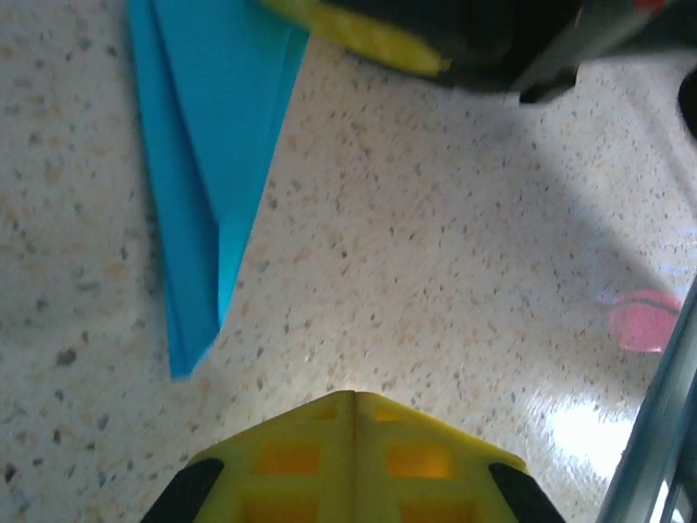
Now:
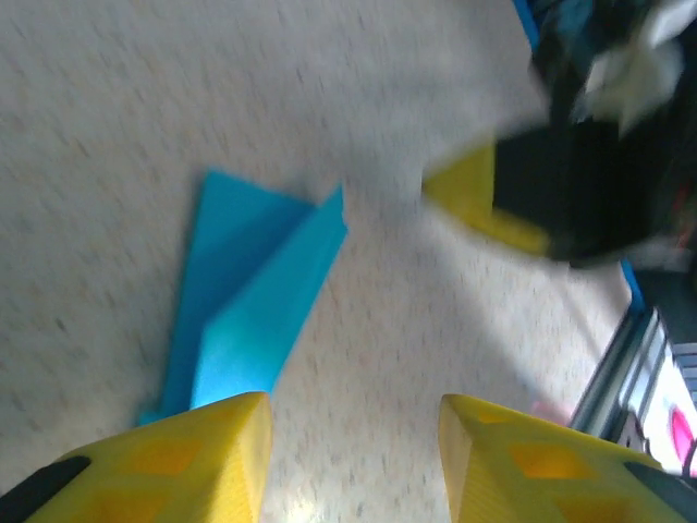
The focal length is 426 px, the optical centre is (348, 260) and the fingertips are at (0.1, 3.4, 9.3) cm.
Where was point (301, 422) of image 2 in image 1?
[330, 336]
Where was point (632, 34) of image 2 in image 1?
out of view
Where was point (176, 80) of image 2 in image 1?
out of view
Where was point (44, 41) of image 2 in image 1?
out of view
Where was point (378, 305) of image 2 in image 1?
[430, 159]
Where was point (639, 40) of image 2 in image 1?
out of view
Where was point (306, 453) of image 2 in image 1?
[342, 378]
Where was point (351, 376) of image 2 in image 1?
[400, 263]
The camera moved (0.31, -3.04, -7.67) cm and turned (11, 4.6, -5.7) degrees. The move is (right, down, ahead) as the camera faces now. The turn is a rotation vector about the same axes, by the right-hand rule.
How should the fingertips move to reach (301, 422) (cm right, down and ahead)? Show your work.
In image 1: (330, 336)
Lens distortion: small
Without the rotation = (330, 336) rotated by (-11, -4.6, 5.7) degrees = (281, 421)
Parallax in x = 281 - 301 = -20 px
Pixels from centre = 281 - 348 = -67 px
Depth = (focal length * move right - pixels from centre * move ahead) / parallax = (426 * 0.31 - (-67) * (-7.67)) / (-20) = (132.06 - 513.89) / (-20) = -381.83 / (-20) = 19.1 cm
Right of the camera = (x - centre x) * depth / focal length = (301 - 348) * 19.1 / 426 = -2.1 cm
Down from the camera = (y - centre y) * depth / focal length = (422 - 260) * 19.1 / 426 = 7.3 cm
From the fingertips = (right, down, depth) - fingertips = (-2.1, 7.3, 19.1) - (0.1, 3.4, 9.3) = (-2.2, 3.9, 9.8) cm
Between the fingers? no
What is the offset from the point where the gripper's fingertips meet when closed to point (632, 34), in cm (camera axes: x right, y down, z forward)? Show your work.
In image 1: out of view, so can't triangulate
Depth: about 19.0 cm
Right of the camera: about 12.9 cm
Down from the camera: about -10.3 cm
From the fingertips = (right, down, depth) - fingertips = (12.9, -10.3, 19.0) - (0.1, 3.4, 9.3) = (12.8, -13.7, 9.7) cm
Between the fingers? no
